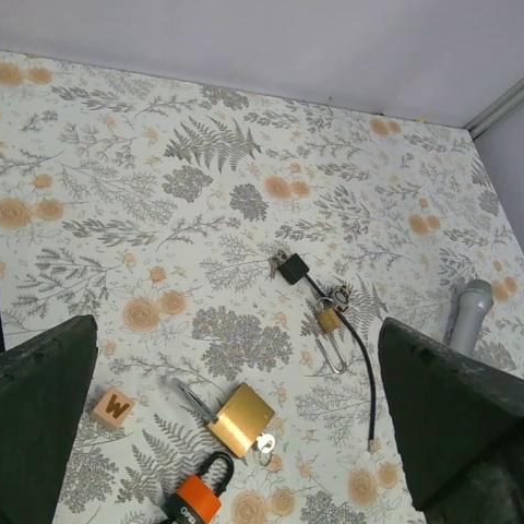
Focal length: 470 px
| the lock at x=198, y=504 distance (gripper tips) | 36.5 cm |
